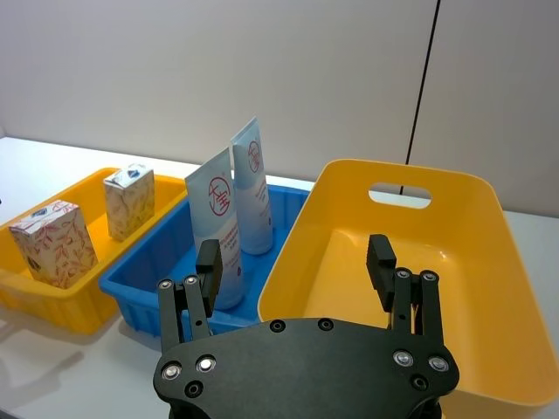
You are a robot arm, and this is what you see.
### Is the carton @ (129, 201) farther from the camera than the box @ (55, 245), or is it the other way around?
The carton lies farther out.

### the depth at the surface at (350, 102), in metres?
It's about 0.570 m away.

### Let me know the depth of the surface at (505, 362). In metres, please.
Roughly 0.273 m from the viewpoint.

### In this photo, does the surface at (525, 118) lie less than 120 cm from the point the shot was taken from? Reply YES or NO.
YES

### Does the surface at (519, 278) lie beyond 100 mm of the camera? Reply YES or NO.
YES

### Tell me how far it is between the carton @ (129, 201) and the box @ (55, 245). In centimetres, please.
Around 11.0 cm, point to point.

